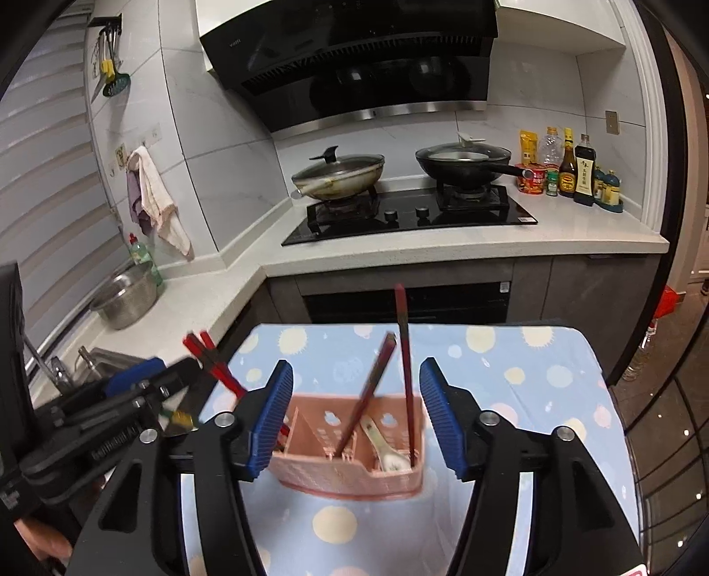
Query: Pixel column 236, row 328 and pixel column 512, row 444: distance? I need it in m. Format: JSON
Result: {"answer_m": 0.640}
Query: What's the depth of pixel column 512, row 444 in this frame? I need it in m. Format: JSON
Result: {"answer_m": 0.064}
Query: So how far away from us is pixel column 461, row 263 in this picture? I need it in m. Format: JSON
Result: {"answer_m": 0.640}
Query: Along the viewing direction, how far away is pixel column 483, row 360? I need it in m. Format: JSON
Result: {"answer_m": 0.397}
Query: What's the range from the camera to pixel column 236, row 328? I need it in m. Format: JSON
Result: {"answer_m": 0.610}
Query: What is the distance between the camera and pixel column 442, row 434? I need it in m. Format: JSON
Result: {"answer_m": 0.085}
